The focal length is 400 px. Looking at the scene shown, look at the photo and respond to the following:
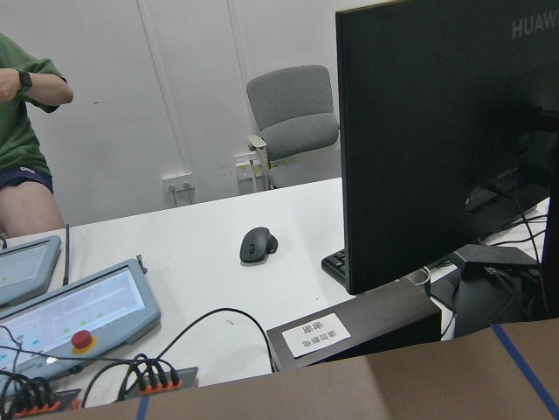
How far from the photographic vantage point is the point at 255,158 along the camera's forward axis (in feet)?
7.608

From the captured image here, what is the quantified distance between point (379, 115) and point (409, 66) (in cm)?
5.2

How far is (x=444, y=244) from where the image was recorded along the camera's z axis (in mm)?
525

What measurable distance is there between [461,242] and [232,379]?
0.371 metres

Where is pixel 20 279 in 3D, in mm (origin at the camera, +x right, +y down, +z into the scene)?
(-548, 149, 849)

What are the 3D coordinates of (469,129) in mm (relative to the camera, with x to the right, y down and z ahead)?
(213, -89, 454)

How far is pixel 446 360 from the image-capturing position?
42.8 cm

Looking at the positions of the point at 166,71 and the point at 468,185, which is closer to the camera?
the point at 468,185

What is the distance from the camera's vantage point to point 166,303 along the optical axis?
0.750 metres

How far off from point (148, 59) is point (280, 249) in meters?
1.613

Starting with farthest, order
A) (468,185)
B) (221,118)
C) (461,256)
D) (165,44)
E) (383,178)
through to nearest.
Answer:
1. (221,118)
2. (165,44)
3. (461,256)
4. (468,185)
5. (383,178)

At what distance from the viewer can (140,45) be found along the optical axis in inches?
79.34

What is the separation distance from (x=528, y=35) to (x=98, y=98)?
6.893ft

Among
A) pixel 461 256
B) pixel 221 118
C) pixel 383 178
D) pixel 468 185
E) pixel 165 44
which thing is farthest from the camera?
pixel 221 118

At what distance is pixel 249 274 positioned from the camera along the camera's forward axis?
0.789 m

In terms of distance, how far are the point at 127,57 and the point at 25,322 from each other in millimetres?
1660

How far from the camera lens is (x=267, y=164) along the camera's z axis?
207.3 centimetres

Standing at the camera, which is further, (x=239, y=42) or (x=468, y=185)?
(x=239, y=42)

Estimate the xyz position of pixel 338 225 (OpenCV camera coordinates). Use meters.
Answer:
(0.128, 0.037, 0.893)

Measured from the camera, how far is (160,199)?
7.883 feet

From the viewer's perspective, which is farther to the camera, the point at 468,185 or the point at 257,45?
the point at 257,45

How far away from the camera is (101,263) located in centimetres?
91.0

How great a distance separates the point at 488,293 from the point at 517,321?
54 millimetres
